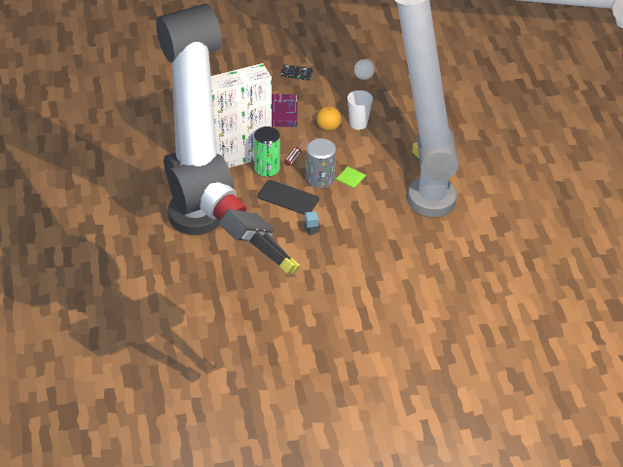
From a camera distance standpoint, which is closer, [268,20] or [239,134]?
[239,134]

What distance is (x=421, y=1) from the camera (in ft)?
9.429

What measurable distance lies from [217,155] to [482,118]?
3.364 ft

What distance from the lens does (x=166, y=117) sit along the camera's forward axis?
11.763 ft

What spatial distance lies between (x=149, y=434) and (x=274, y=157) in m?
0.858

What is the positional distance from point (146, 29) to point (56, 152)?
56.5 centimetres

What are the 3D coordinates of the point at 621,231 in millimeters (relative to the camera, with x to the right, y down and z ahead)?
(775, -6, 3321)

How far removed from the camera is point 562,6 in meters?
3.977

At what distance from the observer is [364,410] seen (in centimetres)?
291.7

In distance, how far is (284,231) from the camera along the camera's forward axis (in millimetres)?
3295

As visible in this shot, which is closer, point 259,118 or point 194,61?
point 194,61

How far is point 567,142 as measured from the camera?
354.9 centimetres

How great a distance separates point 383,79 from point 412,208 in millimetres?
521

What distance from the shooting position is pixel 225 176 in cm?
281.0

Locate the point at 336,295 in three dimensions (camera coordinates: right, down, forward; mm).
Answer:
(59, 147, 3150)

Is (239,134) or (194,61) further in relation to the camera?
(239,134)

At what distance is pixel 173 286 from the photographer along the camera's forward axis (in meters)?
3.158

